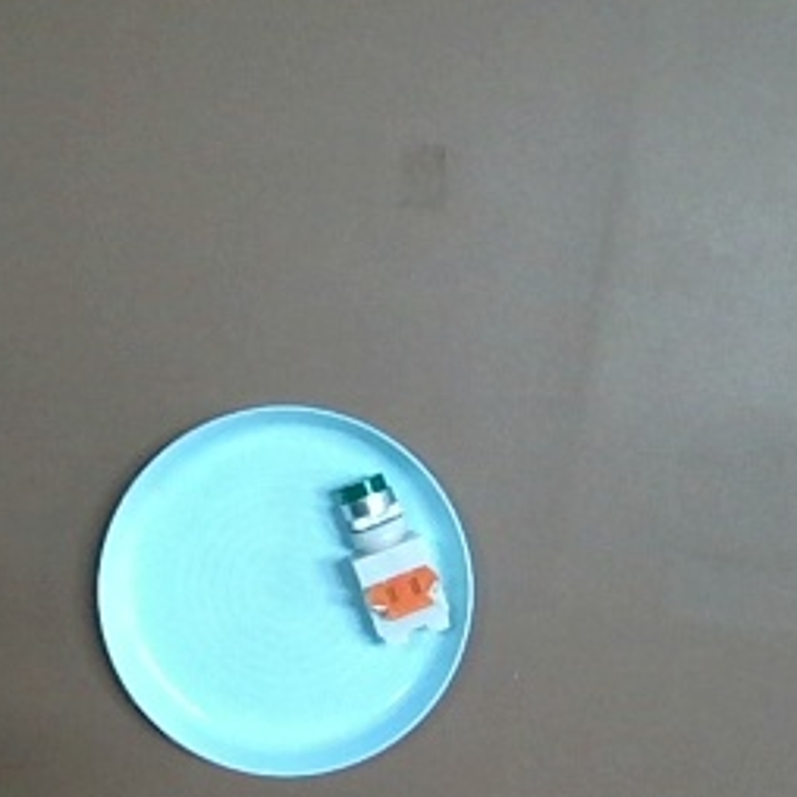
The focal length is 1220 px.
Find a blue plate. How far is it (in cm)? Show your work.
Position in the image: (236, 629)
Opposite edges: (154, 460), (418, 724)
Apparent size = √((418 - 154)² + (724 - 460)²) = 373 px
Real size ≈ 18.6 cm
Distance from the camera = focal length × real size / apparent size = 1220 × 18.6 / 373 = 60.8 cm
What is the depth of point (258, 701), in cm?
61.8
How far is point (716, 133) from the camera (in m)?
0.58
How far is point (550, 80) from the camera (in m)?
0.58
